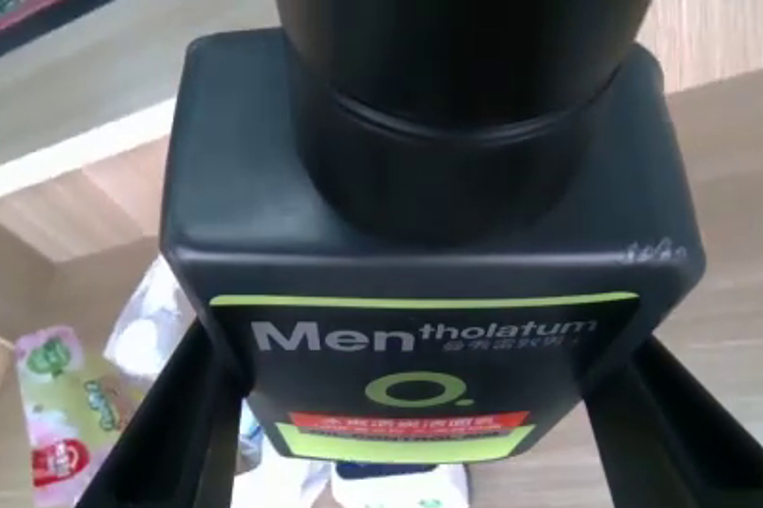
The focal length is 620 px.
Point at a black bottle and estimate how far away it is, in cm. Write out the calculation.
Location: (434, 248)
Edge pixels: (162, 231), (697, 231)
Size in the image = 697 - 162 = 535 px
Real size ≈ 6.3 cm
Distance from the camera = focal length · real size / size in the image = 620 · 6.3 / 535 = 7.3 cm
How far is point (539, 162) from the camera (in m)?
0.061
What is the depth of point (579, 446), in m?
0.435
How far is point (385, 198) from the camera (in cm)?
6.5
